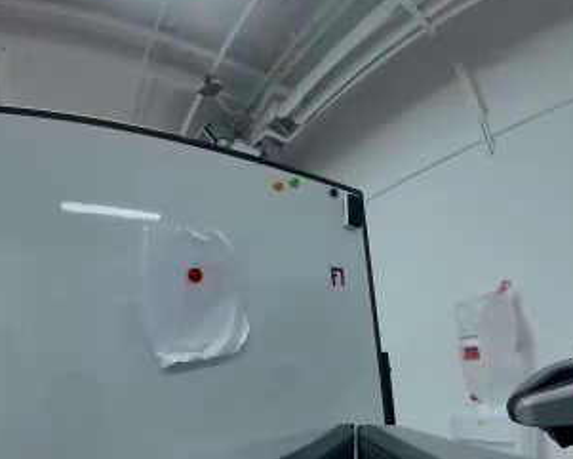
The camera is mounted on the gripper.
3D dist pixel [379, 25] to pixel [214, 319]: 179.8 centimeters
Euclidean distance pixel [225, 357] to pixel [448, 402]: 122.9 centimeters
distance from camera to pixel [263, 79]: 255.2 centimeters
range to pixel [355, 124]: 222.7 centimeters
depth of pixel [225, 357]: 62.1 centimeters
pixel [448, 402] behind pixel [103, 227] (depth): 51.8 centimeters
